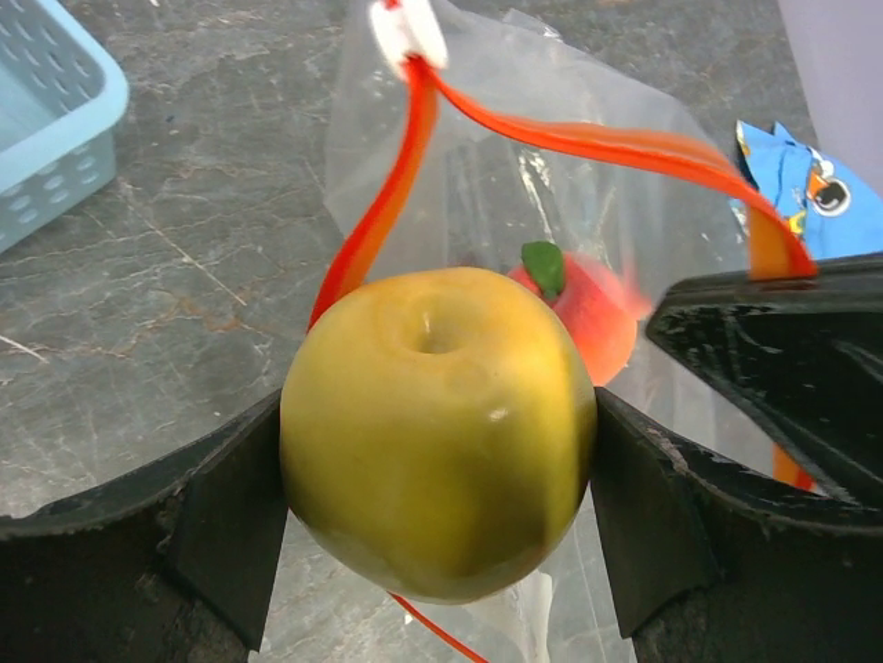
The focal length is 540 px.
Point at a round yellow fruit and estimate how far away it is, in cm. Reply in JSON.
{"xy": [439, 415], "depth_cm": 9.7}
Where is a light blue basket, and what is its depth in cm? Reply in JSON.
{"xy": [62, 86], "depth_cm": 22.5}
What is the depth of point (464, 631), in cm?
30.0
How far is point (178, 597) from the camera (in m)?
0.082
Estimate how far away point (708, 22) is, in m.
0.525
